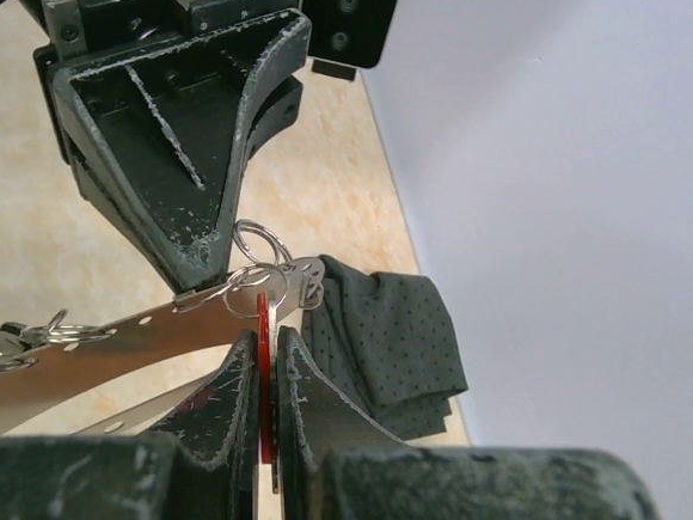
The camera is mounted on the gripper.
By what amount is the surface at (559, 196) deeper than the surface at (234, 148)? Round it.
Estimated 56 cm.
By what amount is the surface at (441, 274) deeper than the surface at (327, 371)? Round it.
Estimated 26 cm.
By what amount is the surface at (636, 221) deeper than the surface at (12, 276)? Round it.
Estimated 28 cm.
From the camera, how far is the surface at (636, 195)? Round it.
I'd say 67 cm.
